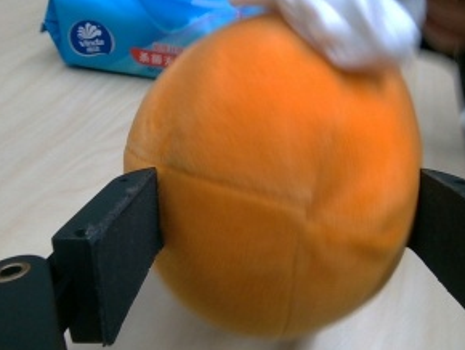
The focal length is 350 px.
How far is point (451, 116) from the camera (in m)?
0.315
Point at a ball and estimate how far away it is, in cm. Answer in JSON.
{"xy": [276, 190], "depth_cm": 7.8}
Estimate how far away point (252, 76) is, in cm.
7.9
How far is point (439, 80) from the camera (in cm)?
35.9
